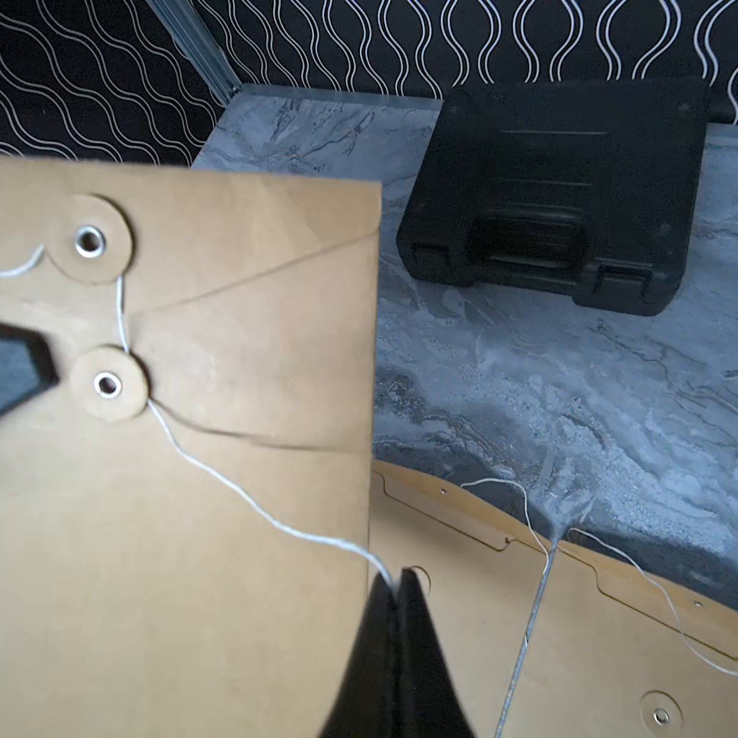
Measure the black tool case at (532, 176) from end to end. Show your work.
Actual size: about 23.1 cm
Edge pixels: (423, 160), (694, 200)
Size in pixels = sqrt((694 - 423)^2 + (200 - 160)^2) = 274 px
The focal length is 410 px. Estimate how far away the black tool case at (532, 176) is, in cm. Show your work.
Distance from the camera = focal length * actual size / size in pixels = 410 * 23.1 / 274 = 34.6 cm
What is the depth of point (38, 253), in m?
0.12
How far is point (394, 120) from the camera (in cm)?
52.9
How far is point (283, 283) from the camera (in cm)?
12.7
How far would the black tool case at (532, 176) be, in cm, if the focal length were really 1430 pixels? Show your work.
Distance from the camera = focal length * actual size / size in pixels = 1430 * 23.1 / 274 = 120.6 cm
